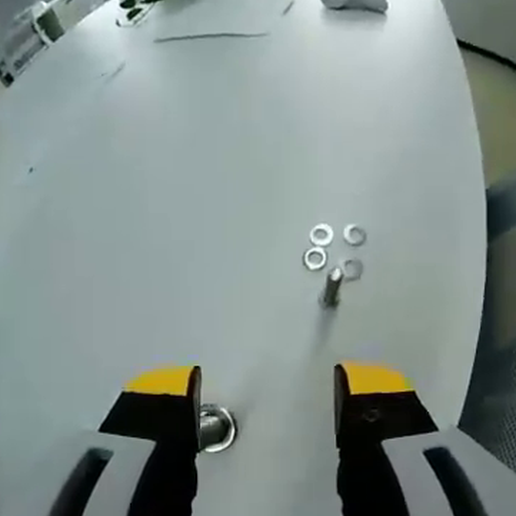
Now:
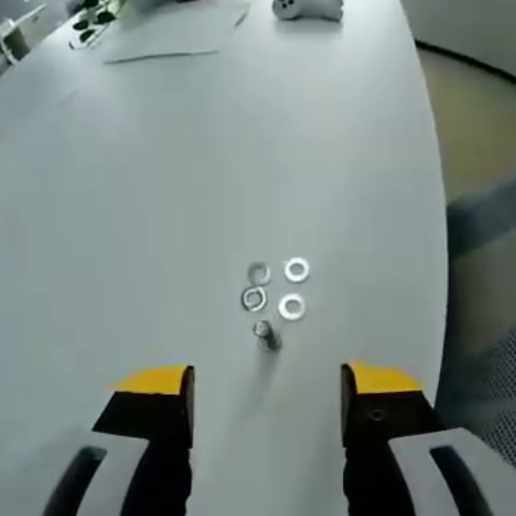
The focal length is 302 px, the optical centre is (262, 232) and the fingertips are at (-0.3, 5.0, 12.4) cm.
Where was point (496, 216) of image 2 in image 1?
out of view
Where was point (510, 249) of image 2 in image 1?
out of view
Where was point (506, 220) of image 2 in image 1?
out of view
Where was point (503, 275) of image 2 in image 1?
out of view
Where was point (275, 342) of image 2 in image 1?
[334, 298]
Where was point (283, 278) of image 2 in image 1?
[342, 240]
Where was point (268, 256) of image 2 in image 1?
[327, 221]
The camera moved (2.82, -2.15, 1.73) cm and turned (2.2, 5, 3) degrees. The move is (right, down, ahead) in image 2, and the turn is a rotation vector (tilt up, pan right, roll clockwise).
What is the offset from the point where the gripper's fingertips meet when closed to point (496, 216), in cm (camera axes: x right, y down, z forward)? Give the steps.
Match in image 1: out of view, so can't triangulate
Estimated depth ≈ 21.2 cm
Right of the camera ≈ 21.2 cm
Down from the camera ≈ -1.4 cm
From the fingertips = (right, down, depth) - fingertips = (21.2, -1.4, 21.2) - (-0.3, 5.0, 12.4) = (21.5, -6.4, 8.8) cm
Between the fingers? no
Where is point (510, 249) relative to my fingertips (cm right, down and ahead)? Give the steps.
Match in image 1: out of view, so can't triangulate
Estimated depth ≈ 20.4 cm
Right of the camera ≈ 22.5 cm
Down from the camera ≈ 1.6 cm
From the fingertips = (right, down, depth) - fingertips = (22.5, 1.6, 20.4) - (-0.3, 5.0, 12.4) = (22.8, -3.4, 8.0) cm
Between the fingers? no
